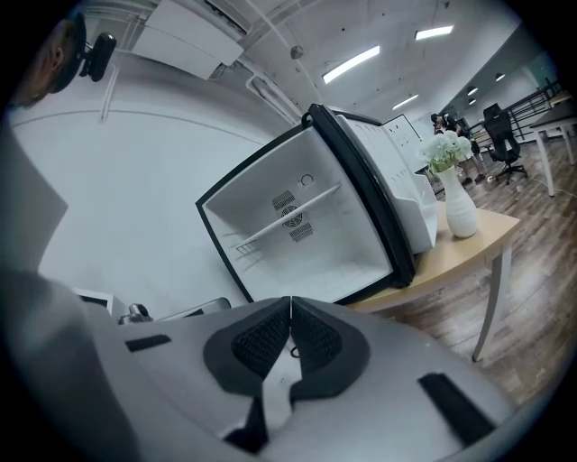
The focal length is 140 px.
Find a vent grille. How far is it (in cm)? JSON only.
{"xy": [305, 230], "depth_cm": 53.3}
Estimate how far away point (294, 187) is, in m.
0.52
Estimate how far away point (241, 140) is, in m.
1.29
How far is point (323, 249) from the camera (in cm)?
52.8
